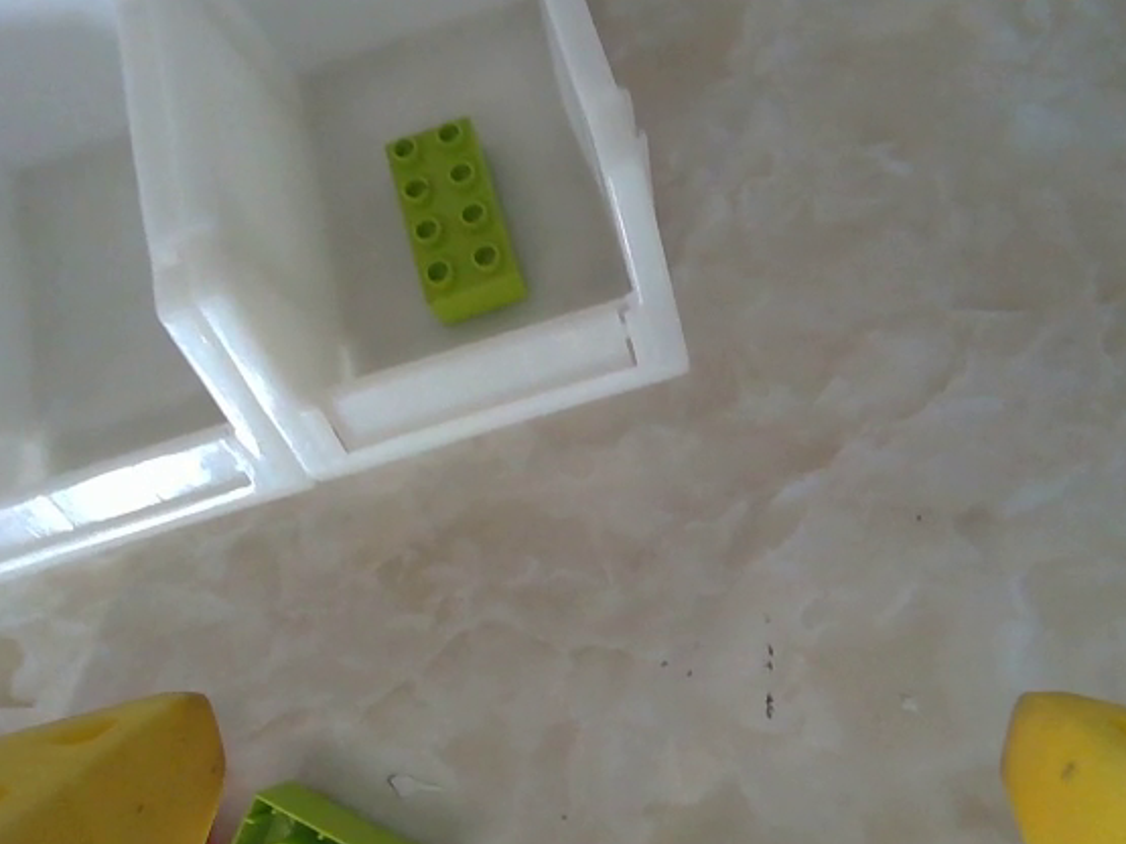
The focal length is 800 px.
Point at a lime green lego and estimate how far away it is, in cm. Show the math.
Position in the image: (467, 262)
Endpoints: (424, 132), (482, 313)
Size in the image = sqrt((482 - 424)^2 + (313 - 132)^2) = 190 px
Actual size ≈ 6.6 cm
Distance from the camera = focal length * actual size / size in the image = 800 * 6.6 / 190 = 27.8 cm
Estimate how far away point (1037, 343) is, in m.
0.252
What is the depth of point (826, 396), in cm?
25.7
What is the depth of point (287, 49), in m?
0.293
